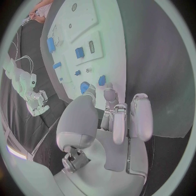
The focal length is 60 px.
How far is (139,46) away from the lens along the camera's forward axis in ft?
0.233

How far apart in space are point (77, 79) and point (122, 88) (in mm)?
176

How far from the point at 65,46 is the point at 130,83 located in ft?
0.812

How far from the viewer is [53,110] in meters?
0.991

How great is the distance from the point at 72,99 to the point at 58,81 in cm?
17.6

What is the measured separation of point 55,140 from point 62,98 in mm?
651

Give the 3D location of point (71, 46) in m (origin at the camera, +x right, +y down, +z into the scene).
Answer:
(-0.093, -0.142, 0.140)

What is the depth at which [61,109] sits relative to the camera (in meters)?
1.214

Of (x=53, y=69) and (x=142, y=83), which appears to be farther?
(x=53, y=69)

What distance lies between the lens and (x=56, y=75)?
1.123 ft

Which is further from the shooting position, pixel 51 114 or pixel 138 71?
pixel 51 114

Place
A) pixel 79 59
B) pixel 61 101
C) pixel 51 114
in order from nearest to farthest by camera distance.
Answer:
pixel 79 59, pixel 51 114, pixel 61 101

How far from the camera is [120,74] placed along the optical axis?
0.122 meters

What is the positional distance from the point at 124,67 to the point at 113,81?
43mm

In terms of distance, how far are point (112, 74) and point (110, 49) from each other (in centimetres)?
4.9

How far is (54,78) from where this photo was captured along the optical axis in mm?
386

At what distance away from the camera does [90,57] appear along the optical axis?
5.07 inches

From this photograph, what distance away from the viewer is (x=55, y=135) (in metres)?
0.715

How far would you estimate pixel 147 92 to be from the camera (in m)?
0.107

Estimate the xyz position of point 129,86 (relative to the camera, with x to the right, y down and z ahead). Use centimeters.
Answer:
(8.0, -2.5, 13.0)

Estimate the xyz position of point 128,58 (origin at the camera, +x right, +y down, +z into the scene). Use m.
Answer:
(0.064, -0.070, 0.098)

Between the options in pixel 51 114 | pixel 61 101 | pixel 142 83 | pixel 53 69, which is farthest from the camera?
pixel 61 101

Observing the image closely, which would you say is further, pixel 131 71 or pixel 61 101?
pixel 61 101
